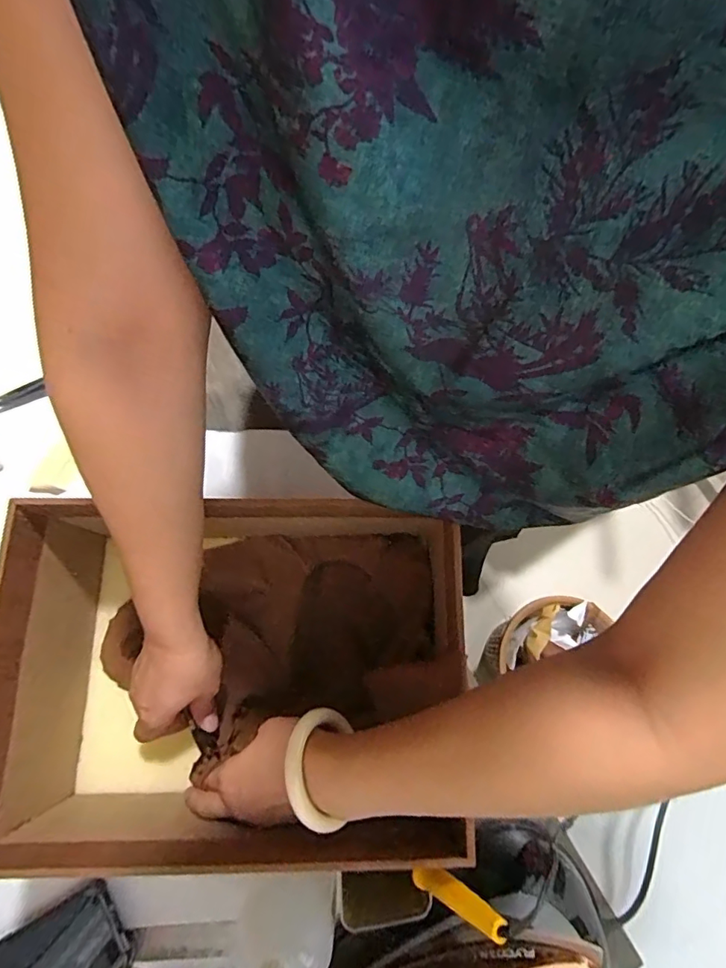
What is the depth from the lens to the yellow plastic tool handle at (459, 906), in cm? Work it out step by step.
Opposite edges: (413, 869), (507, 937)
Physical size across the view ≈ 8.1 cm
Apparent size = sqrt((507 - 413)^2 + (937 - 869)^2) = 116 px
Focal length ≈ 510 px
Distance = focal length * physical size / apparent size = 510 * 8.1 / 116 = 35.6 cm
